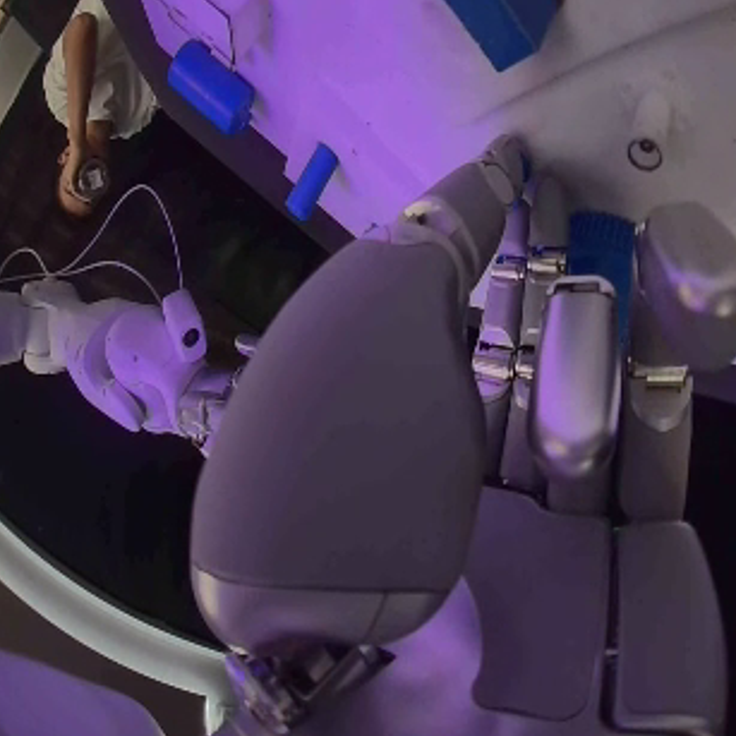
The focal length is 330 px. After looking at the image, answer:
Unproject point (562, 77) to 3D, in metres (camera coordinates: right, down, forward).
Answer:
(0.050, -0.062, 0.062)

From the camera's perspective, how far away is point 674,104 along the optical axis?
4.3cm

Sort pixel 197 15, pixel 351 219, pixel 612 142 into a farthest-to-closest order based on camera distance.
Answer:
pixel 351 219
pixel 197 15
pixel 612 142

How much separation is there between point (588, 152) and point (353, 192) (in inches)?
6.35

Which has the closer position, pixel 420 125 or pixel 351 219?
pixel 420 125

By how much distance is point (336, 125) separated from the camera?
150 mm

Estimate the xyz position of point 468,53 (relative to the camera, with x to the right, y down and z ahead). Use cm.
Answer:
(2.5, -6.9, 7.0)

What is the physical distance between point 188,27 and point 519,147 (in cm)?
19.9

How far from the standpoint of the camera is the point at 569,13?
4.2 centimetres

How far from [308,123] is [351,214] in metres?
0.093

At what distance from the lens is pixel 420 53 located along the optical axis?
81 mm

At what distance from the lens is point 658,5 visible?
28mm

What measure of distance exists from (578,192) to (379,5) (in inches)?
3.42

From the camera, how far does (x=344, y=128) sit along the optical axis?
150 millimetres

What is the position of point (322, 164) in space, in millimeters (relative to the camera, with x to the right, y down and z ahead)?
(-29, -92, 174)

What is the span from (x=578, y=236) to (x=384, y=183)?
0.107m

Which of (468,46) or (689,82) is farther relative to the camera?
(468,46)

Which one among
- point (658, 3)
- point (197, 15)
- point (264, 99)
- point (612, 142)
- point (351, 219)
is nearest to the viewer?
point (658, 3)

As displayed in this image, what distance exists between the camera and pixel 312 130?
0.549 ft

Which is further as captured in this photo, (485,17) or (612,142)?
(612,142)

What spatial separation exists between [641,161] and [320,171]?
6.43 inches

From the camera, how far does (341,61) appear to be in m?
0.117

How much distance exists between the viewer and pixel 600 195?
0.086 metres
